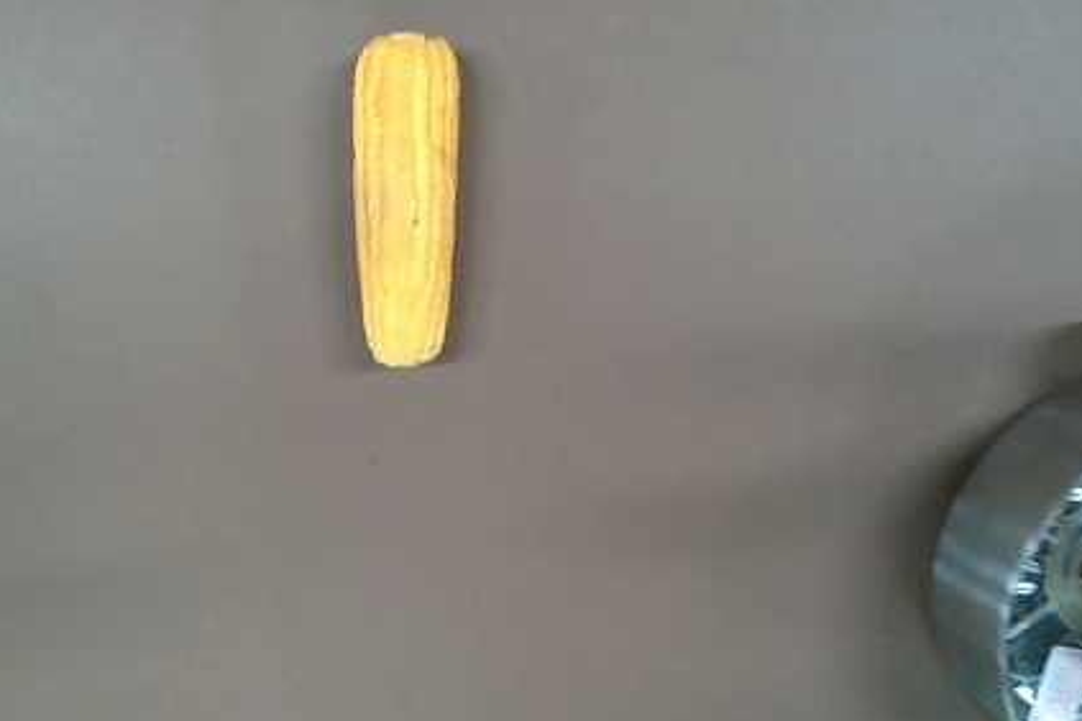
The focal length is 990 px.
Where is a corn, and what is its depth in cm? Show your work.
Location: (410, 70)
Endpoints: (406, 34), (406, 364)
Apparent span = 364 - 34 = 330 px
Real span: about 15.1 cm
Distance from the camera = focal length * real span / apparent span = 990 * 15.1 / 330 = 45.3 cm
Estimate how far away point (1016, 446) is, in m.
0.521
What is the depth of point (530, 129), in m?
0.494
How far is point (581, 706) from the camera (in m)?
0.567
